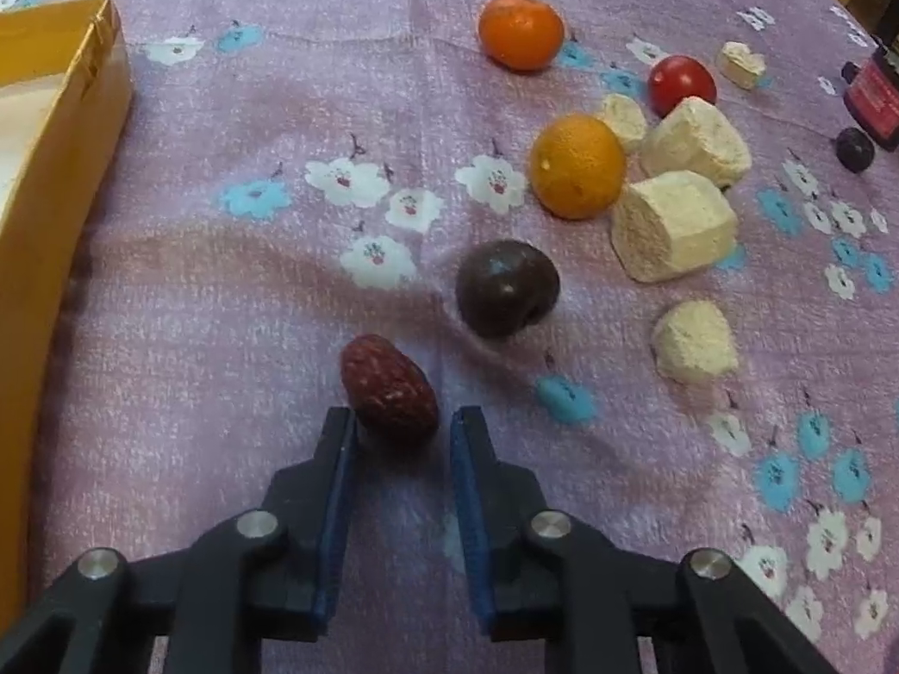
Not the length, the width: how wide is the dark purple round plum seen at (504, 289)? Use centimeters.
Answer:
2.8cm or so.
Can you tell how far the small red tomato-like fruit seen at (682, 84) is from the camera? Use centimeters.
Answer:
The camera is 18.5cm from the small red tomato-like fruit seen at (682, 84).
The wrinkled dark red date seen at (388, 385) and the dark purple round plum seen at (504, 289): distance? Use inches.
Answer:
Around 1.5in, point to point.
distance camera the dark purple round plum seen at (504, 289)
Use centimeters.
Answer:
13.2cm or so.
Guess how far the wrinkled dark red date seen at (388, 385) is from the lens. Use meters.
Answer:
Roughly 0.119m.
